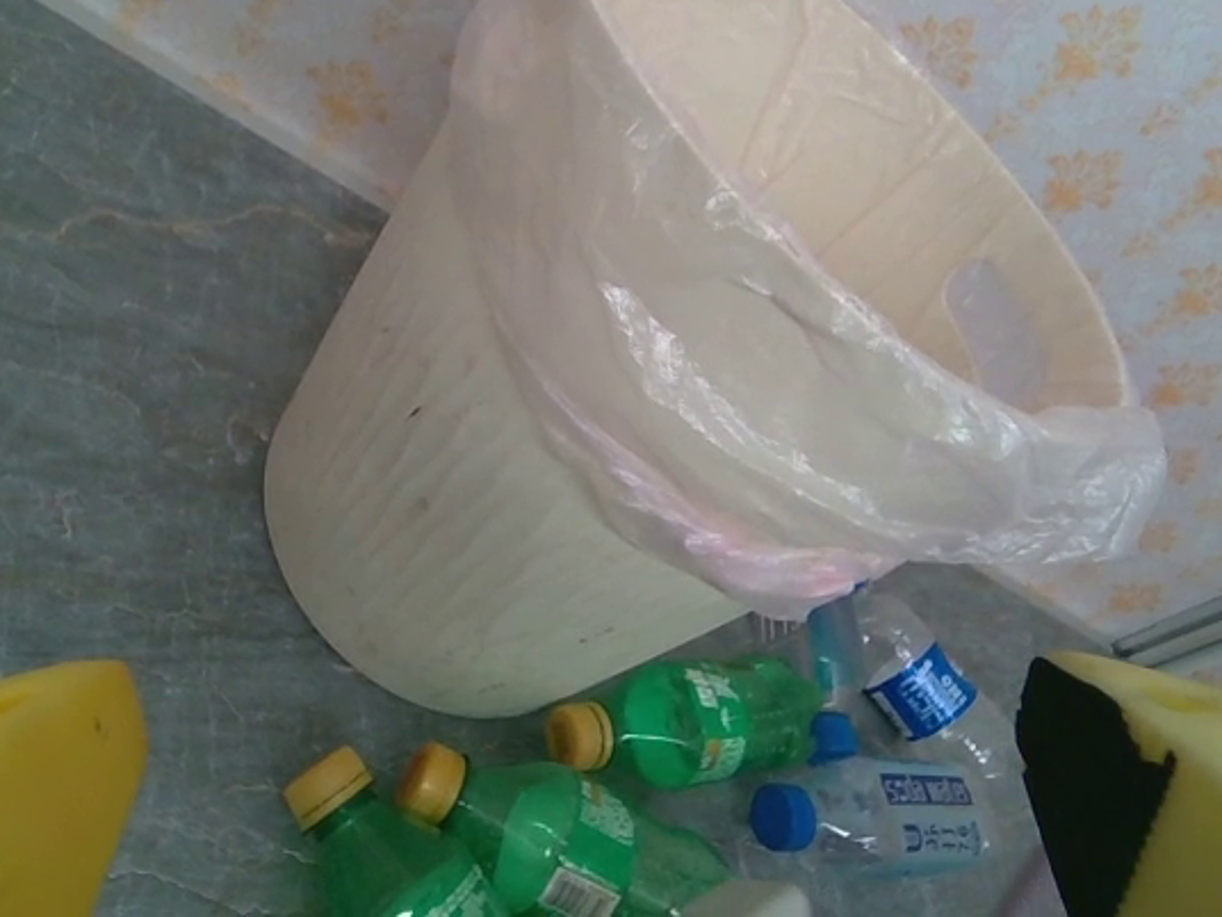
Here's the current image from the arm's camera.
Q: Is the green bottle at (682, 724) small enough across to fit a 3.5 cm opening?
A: no
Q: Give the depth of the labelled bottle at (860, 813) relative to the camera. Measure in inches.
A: Its depth is about 18.5 in.
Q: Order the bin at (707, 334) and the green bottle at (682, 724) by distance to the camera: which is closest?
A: It's the bin.
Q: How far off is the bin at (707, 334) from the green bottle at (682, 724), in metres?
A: Looks like 0.275 m.
